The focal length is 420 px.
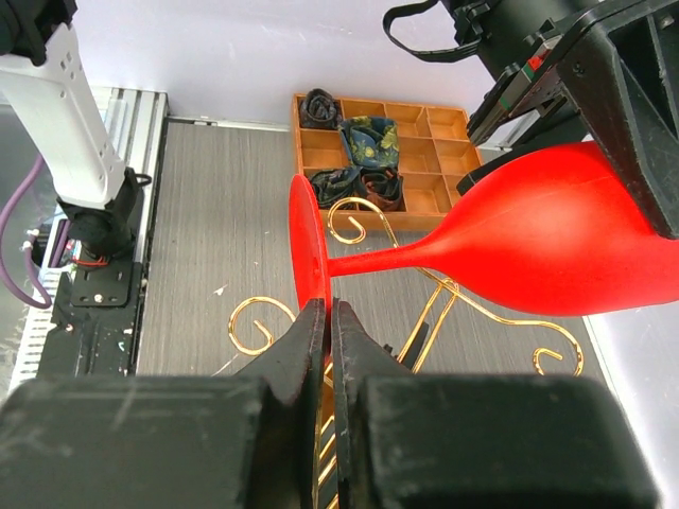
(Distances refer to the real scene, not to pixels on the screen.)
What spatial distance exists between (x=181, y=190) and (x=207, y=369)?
29.3cm

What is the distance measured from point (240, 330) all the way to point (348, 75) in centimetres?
48.7

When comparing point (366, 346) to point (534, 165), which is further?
point (534, 165)

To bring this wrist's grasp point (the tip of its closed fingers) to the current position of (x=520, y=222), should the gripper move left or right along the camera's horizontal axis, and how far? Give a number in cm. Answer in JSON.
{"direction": "right", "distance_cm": 7.5}

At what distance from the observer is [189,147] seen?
0.708 metres

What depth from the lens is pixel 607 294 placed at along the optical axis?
170 millimetres

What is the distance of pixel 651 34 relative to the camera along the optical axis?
146 mm

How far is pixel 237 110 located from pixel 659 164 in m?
0.760

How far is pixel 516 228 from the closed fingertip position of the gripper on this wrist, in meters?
0.080

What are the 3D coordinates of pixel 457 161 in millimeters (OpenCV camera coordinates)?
(238, -187, 797)

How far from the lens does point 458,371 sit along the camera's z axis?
2.029 ft

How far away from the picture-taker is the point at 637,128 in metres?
0.148

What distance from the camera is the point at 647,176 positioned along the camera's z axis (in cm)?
14.9

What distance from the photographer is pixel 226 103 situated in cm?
78.3

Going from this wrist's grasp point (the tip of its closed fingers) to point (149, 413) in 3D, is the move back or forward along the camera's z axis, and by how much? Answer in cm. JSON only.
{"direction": "back", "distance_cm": 11.7}

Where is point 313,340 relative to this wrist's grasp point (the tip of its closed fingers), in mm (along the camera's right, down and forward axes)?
(-3, 3, -45)

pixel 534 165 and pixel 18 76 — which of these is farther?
pixel 18 76

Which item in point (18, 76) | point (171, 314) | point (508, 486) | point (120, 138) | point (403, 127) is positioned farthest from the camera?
point (403, 127)

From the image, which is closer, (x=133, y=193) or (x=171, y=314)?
(x=133, y=193)

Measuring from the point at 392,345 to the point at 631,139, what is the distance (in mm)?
498

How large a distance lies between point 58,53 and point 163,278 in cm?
33.3

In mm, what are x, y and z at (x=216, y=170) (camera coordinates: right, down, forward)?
(-196, -150, 698)

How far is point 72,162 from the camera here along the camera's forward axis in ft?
1.322

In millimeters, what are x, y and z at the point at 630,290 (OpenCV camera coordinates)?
(122, 13, 169)

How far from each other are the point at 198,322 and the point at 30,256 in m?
0.245

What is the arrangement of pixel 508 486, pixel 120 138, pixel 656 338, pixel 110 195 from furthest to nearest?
pixel 120 138
pixel 656 338
pixel 110 195
pixel 508 486

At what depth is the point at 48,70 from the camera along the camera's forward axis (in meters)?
0.313
